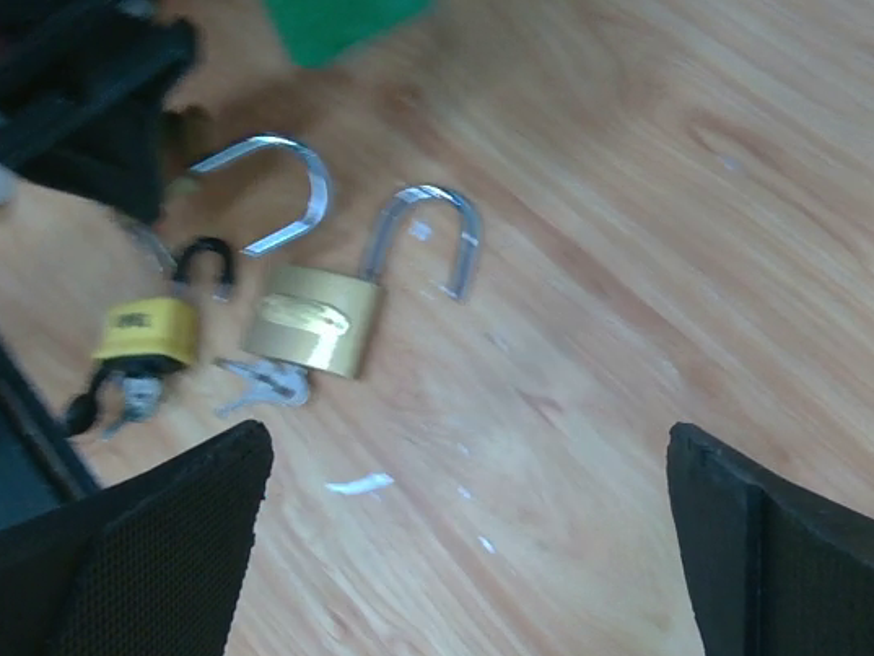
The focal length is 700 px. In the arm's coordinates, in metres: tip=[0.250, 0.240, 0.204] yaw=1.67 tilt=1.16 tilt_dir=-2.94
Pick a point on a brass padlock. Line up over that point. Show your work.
Brass padlock: pixel (318, 306)
Spot straight below the gripper: (574, 500)
Offset right in the image ≈ -0.128 m
Offset up in the image ≈ 0.098 m
Image right, in the arm's axes = (cos(yaw), sin(yaw)) = (cos(1.67), sin(1.67)) = (-0.099, 0.995)
Image up, in the arm's axes = (-sin(yaw), cos(yaw)) = (-0.995, -0.099)
Move = offset right · image right + offset up · image up = -0.128 · (-0.099, 0.995) + 0.098 · (-0.995, -0.099) = (-0.085, -0.137) m
New position = tip + move = (0.250, 0.240) + (-0.085, -0.137) = (0.165, 0.103) m
Distance to move = √((-0.085)² + (-0.137)²) = 0.161 m
Lined up to begin with (within 0.02 m)? 0.161 ≥ 0.02, so no
